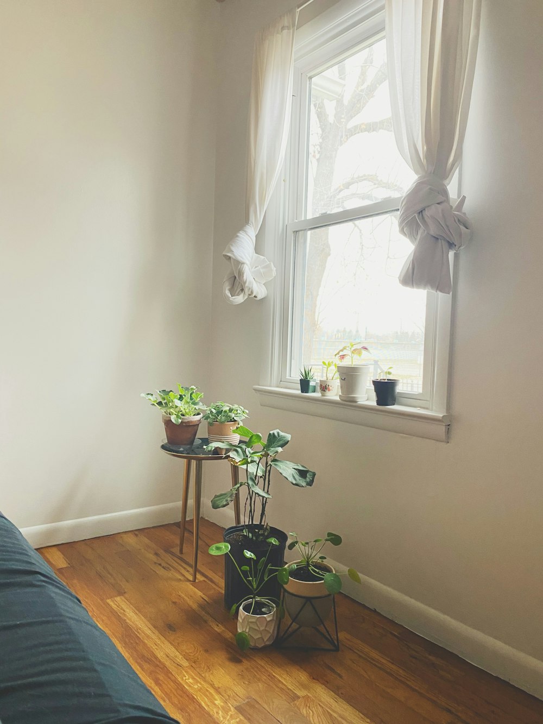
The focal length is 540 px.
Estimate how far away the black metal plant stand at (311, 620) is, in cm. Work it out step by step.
Edges: (286, 589), (286, 648)
Physical size ≈ 20.3 cm
Size in pixels = 648 − 589 = 59 px
Depth = focal length × physical size ÷ size in pixels = 540 × 20.3 ÷ 59 = 185.8 cm
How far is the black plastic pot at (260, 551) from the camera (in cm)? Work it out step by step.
Edges: (230, 527), (230, 611)
Physical size ≈ 32.2 cm
Size in pixels = 611 − 527 = 84 px
Depth = focal length × physical size ÷ size in pixels = 540 × 32.2 ÷ 84 = 207.0 cm
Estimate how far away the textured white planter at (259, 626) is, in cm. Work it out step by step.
Edges: (257, 597), (257, 649)
Physical size ≈ 17.6 cm
Size in pixels = 649 − 597 = 52 px
Depth = focal length × physical size ÷ size in pixels = 540 × 17.6 ÷ 52 = 182.8 cm
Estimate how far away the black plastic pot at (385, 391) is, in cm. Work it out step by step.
Edges: (385, 379), (385, 406)
Physical size ≈ 10.5 cm
Size in pixels = 406 − 379 = 27 px
Depth = focal length × physical size ÷ size in pixels = 540 × 10.5 ÷ 27 = 210.0 cm
